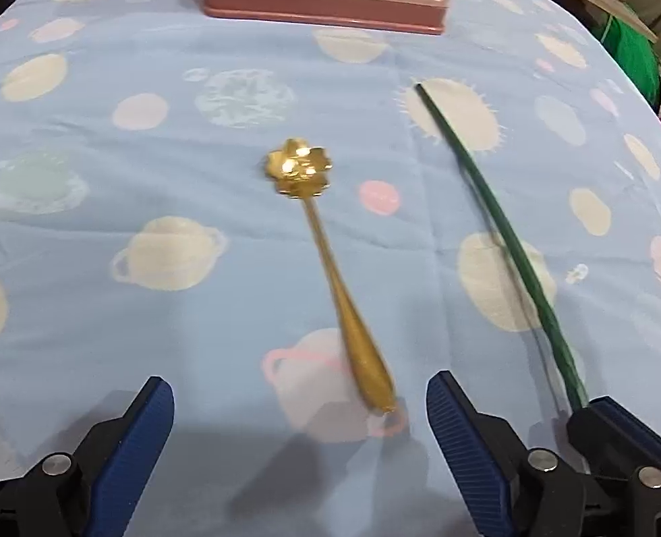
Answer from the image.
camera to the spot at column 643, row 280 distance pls Approximately 20.1 centimetres
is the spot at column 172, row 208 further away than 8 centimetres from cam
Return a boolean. True
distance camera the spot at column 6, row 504 Approximately 5.6 centimetres
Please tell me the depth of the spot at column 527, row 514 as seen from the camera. Approximately 6.4 centimetres
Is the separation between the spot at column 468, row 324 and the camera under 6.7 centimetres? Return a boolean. False
